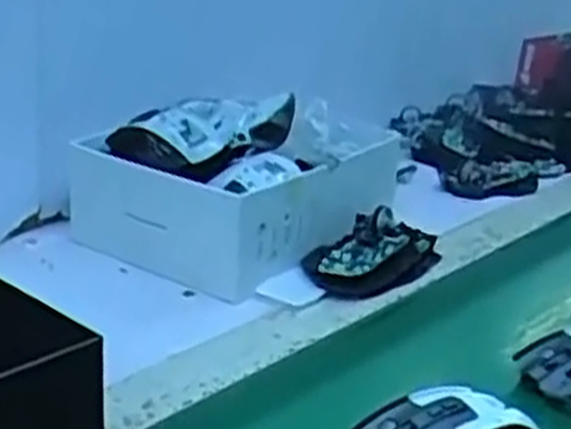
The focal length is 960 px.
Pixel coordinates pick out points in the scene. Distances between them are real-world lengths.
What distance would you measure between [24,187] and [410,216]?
38.0cm

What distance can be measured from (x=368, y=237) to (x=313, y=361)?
17.2 cm

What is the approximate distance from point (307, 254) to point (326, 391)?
17.3cm

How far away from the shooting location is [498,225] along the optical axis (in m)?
0.930

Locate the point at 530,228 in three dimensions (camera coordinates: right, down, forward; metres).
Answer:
(0.231, 0.013, 0.919)

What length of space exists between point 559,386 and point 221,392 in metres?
0.213

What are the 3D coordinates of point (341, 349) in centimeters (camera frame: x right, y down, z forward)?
(3.9, 9.4, 67.6)

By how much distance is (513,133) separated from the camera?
1.117 meters

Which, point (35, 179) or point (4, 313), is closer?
point (4, 313)

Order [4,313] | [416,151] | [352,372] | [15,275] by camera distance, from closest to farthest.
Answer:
1. [4,313]
2. [352,372]
3. [15,275]
4. [416,151]

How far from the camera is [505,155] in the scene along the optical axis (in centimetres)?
109.4

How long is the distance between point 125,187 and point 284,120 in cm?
14.8

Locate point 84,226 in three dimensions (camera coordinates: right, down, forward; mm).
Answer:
(-171, 10, 809)

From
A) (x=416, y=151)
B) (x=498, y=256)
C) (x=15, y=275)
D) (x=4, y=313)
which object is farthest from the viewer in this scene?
(x=416, y=151)

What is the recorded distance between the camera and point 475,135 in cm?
112.0

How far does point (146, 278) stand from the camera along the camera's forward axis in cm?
76.7

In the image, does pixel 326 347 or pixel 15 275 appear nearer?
pixel 326 347

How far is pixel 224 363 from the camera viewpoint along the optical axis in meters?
0.636

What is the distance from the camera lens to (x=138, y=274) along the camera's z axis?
0.771 m

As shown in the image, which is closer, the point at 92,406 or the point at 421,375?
the point at 92,406

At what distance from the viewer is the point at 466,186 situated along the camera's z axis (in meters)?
1.003

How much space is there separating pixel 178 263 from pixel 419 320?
19.1cm

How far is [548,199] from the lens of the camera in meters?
1.015
